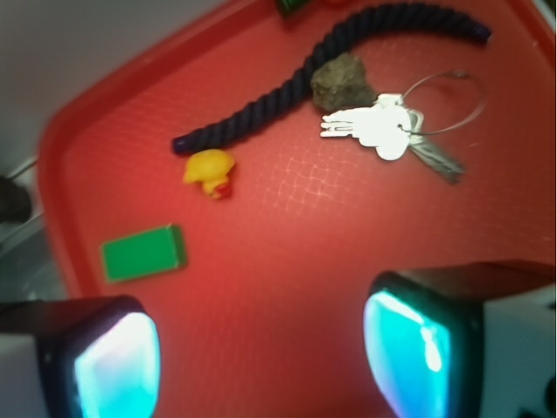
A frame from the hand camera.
estimated 3D distance, the surface at (323, 118) to the surface at (123, 259) (inches) ... 6.8
the surface at (123, 259) camera depth (inches) ... 8.1
the surface at (137, 195) z-depth (inches) ... 8.5
